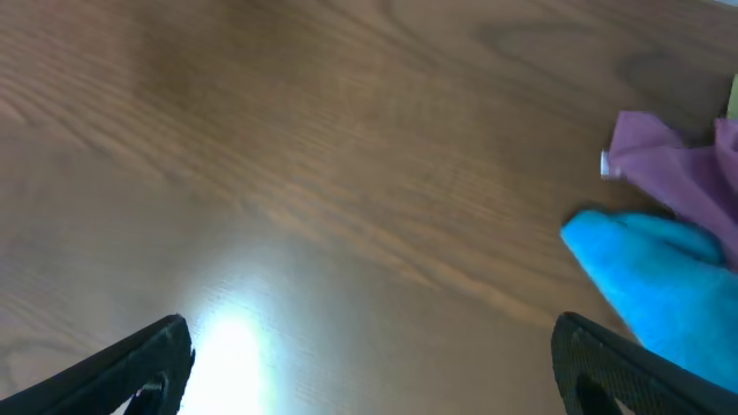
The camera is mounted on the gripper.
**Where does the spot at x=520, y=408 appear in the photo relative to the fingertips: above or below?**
below

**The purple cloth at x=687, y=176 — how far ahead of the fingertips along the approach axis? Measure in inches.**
8.7 in

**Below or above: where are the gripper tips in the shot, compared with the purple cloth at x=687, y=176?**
below

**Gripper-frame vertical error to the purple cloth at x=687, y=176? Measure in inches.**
down: 1.4 in

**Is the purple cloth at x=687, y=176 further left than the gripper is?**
no

